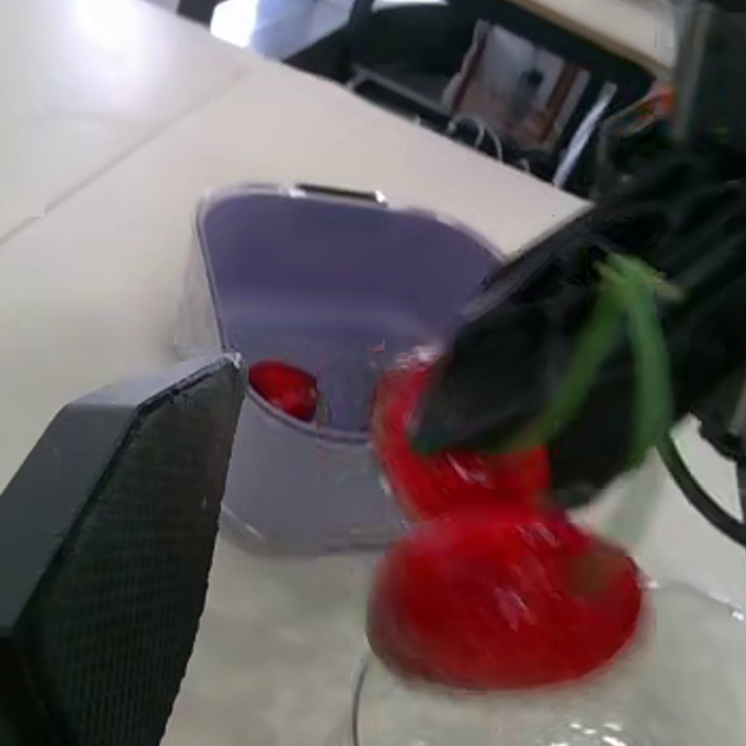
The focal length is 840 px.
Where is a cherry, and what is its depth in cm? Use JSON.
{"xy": [492, 600], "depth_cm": 10.1}
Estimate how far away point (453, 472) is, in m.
0.116
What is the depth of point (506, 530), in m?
0.105
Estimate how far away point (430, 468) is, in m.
0.116
